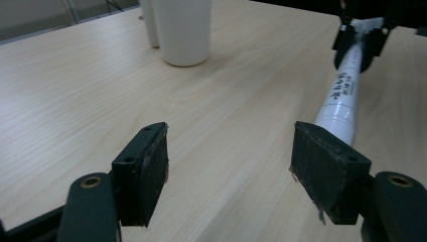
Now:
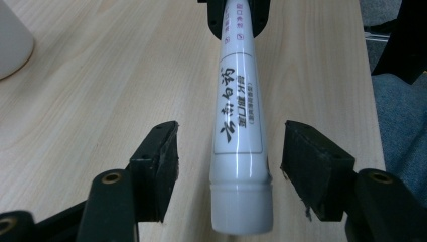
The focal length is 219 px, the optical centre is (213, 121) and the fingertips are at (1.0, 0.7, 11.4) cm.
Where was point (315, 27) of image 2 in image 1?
[412, 92]
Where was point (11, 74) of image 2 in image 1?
[192, 65]
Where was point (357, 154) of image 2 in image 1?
out of view
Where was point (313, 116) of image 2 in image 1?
[404, 152]
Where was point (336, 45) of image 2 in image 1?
out of view
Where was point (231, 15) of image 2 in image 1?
[350, 54]
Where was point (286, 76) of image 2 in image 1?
[381, 114]
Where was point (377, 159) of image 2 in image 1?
out of view
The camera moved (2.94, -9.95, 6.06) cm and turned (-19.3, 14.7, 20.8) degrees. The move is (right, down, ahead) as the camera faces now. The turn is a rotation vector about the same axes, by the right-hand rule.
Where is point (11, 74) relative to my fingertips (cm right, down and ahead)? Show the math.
Same point in image 1: (192, 65)
Lens distortion: small
Without the rotation = (192, 65) rotated by (19.3, -14.7, -20.8) degrees = (85, -5)
Shift in y = -5 - 74 = -79 px
Pixels from centre = -5 - 121 = -126 px
Depth = (focal length * move down - pixels from centre * move ahead) / shift = (219 * (-9.95) - (-126) * 6.06) / (-79) = (-2179.05 - (-763.56)) / (-79) = -1415.49 / (-79) = 17.9 cm
Right of the camera: about -16.7 cm
Down from the camera: about -3.9 cm
From the fingertips = (right, down, depth) - fingertips = (-16.7, -3.9, 17.9) - (1.0, 0.7, 11.4) = (-17.7, -4.6, 6.5) cm
Between the fingers? no
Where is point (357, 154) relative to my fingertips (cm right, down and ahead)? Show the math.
Same point in image 1: out of view, so can't triangulate
Depth by eye: about 14.3 cm
Right of the camera = (x - centre x) * depth / focal length = (357 - 213) * 14.3 / 219 = 9.4 cm
Down from the camera = (y - centre y) * depth / focal length = (154 - 121) * 14.3 / 219 = 2.2 cm
From the fingertips = (right, down, depth) - fingertips = (9.4, 2.2, 14.3) - (1.0, 0.7, 11.4) = (8.4, 1.5, 2.9) cm
Between the fingers? no
